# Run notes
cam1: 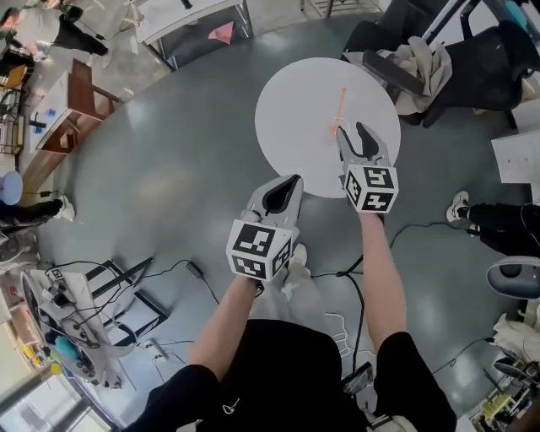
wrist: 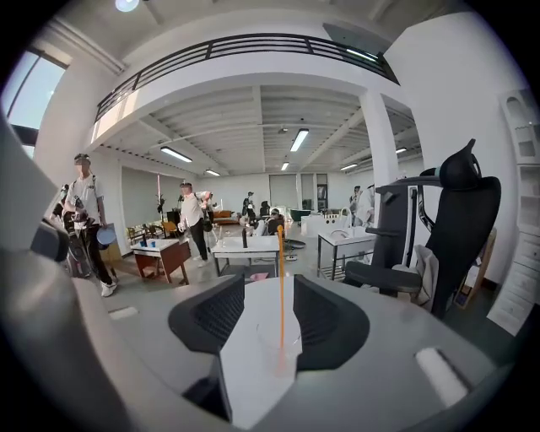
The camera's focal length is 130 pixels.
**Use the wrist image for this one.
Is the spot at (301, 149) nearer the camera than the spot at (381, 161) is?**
No

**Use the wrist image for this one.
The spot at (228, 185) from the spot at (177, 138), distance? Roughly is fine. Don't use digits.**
Two hundred sixty-one centimetres

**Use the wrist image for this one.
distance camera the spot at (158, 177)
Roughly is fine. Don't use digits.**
Three hundred ninety centimetres

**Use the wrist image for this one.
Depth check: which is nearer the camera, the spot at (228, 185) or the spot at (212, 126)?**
The spot at (212, 126)

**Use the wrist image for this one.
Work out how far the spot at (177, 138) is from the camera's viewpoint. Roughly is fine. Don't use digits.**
Two hundred twenty-nine centimetres

